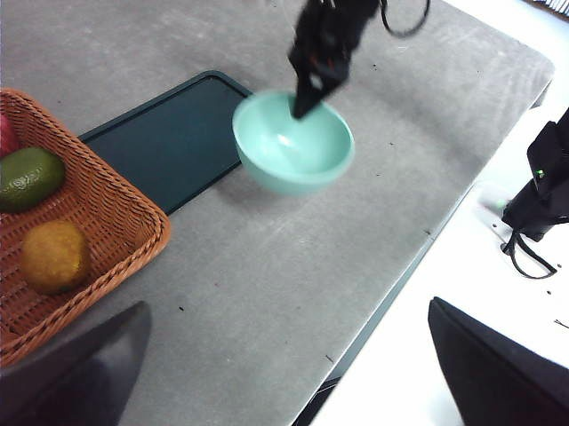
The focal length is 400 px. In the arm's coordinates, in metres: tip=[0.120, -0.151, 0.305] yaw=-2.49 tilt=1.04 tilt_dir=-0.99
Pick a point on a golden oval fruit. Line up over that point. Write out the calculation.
Golden oval fruit: pixel (56, 256)
Where the gripper would land: below the image
Error right in the image ~ -0.188 m
Error up in the image ~ 0.146 m
Image right, in the arm's axes = (cos(yaw), sin(yaw)) = (cos(-2.49), sin(-2.49)) = (-0.795, -0.606)
Image up, in the arm's axes = (-sin(yaw), cos(yaw)) = (0.606, -0.795)
Move = error right * image right + error up * image up = -0.188 * (-0.795, -0.606) + 0.146 * (0.606, -0.795) = (0.238, -0.002) m
Goal = tip + move = (0.120, -0.151) + (0.238, -0.002) = (0.358, -0.153) m
Length of the move = sqrt(0.238**2 + (-0.002)**2) = 0.238 m
Lined up before moving (within 0.02 m)? 0.238 >= 0.02, so no
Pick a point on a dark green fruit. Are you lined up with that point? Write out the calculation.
Dark green fruit: pixel (28, 177)
Where the gripper would land: below the image
Error right in the image ~ -0.242 m
Error up in the image ~ 0.230 m
Image right, in the arm's axes = (cos(yaw), sin(yaw)) = (cos(-2.49), sin(-2.49)) = (-0.795, -0.606)
Image up, in the arm's axes = (-sin(yaw), cos(yaw)) = (0.606, -0.795)
Move = error right * image right + error up * image up = -0.242 * (-0.795, -0.606) + 0.230 * (0.606, -0.795) = (0.332, -0.036) m
Goal = tip + move = (0.120, -0.151) + (0.332, -0.036) = (0.452, -0.187) m
Length of the move = sqrt(0.332**2 + (-0.036)**2) = 0.334 m
Lined up (within 0.02 m)? 0.334 >= 0.02, so no
